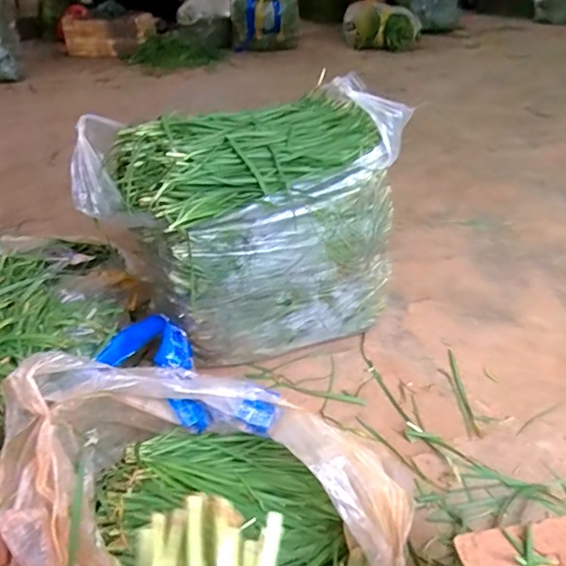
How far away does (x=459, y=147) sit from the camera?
2048 mm

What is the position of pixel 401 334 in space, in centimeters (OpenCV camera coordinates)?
(28.3, 12.3, 120.4)

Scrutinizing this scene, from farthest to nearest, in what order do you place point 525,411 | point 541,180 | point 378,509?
point 541,180 > point 525,411 > point 378,509

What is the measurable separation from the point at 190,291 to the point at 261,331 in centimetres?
18.6

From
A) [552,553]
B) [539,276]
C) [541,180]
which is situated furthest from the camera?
[541,180]

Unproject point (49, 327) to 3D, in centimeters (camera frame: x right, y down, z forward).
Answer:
(-41.9, 7.9, 90.3)

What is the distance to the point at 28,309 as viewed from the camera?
2.951ft

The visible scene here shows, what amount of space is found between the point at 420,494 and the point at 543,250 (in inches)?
35.75

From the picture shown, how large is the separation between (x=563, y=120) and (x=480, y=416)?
1.634m

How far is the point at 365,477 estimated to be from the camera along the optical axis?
2.499 ft

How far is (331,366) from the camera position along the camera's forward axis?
44.31 inches

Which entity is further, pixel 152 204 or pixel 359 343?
pixel 359 343

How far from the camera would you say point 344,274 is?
981mm

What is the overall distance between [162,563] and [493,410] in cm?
89.2

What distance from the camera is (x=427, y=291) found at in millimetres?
1319

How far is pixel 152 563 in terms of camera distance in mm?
272

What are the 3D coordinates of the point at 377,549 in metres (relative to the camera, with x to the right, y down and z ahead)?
(0.134, 0.378, 0.715)

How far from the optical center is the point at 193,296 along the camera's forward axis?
0.905 m

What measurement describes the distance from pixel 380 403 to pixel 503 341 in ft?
1.164

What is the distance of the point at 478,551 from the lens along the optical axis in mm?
542

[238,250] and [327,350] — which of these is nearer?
[238,250]

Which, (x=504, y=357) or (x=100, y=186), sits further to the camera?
(x=504, y=357)

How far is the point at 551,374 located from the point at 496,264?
418 mm
